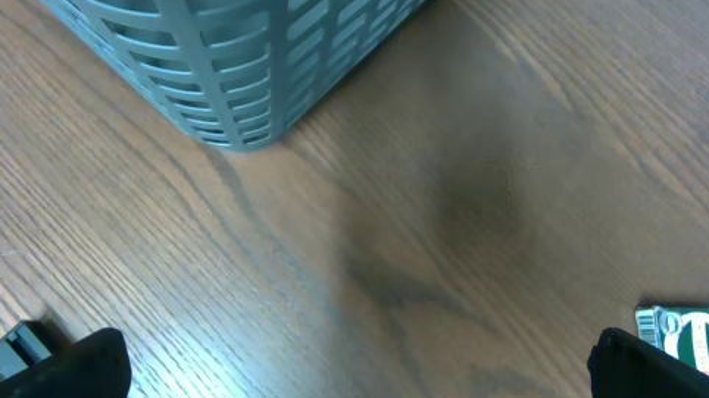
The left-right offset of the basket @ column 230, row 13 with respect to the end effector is 4.4cm to the left.
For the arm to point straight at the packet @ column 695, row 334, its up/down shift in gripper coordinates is 16.1cm down.
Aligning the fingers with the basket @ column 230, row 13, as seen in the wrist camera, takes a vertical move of 5.4cm up.
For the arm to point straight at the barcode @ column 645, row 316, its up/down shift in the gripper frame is 16.3cm down.
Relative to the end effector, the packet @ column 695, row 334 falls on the right.
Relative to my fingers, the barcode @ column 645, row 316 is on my right.
